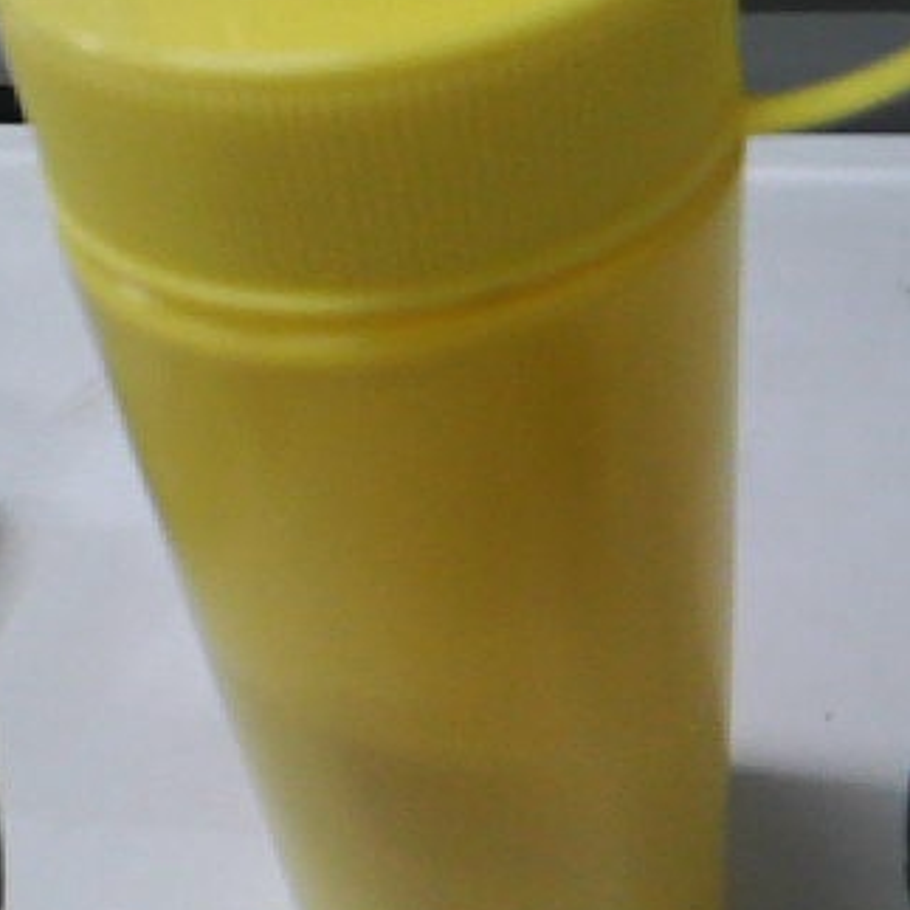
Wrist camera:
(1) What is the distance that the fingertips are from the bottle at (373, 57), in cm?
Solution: My estimate: 6 cm.
